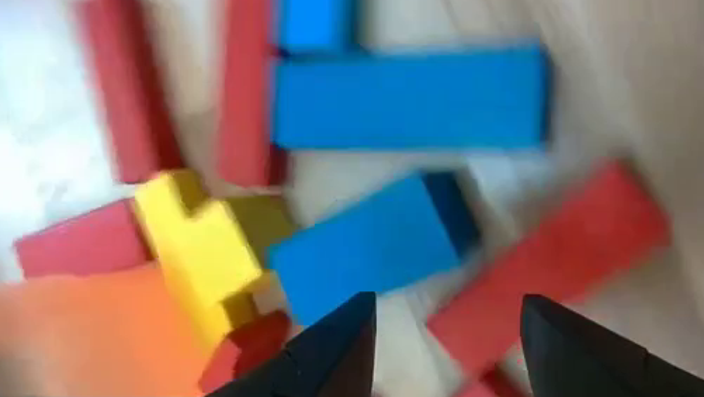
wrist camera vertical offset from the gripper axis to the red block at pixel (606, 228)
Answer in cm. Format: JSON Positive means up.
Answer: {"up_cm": 1.5}
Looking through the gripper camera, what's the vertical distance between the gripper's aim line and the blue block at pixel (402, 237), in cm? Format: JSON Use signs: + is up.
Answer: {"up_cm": 0.8}
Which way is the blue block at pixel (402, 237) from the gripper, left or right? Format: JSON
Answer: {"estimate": "left"}
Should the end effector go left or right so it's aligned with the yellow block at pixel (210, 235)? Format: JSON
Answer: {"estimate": "left"}
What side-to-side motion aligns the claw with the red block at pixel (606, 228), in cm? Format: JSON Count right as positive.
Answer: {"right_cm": 4.4}
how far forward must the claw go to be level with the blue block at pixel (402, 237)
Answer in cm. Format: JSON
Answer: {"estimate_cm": 3.1}
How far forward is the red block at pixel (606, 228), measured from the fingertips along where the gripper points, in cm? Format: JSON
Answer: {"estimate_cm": 2.0}
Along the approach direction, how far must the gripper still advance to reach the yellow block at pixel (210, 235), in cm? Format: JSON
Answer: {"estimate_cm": 5.2}
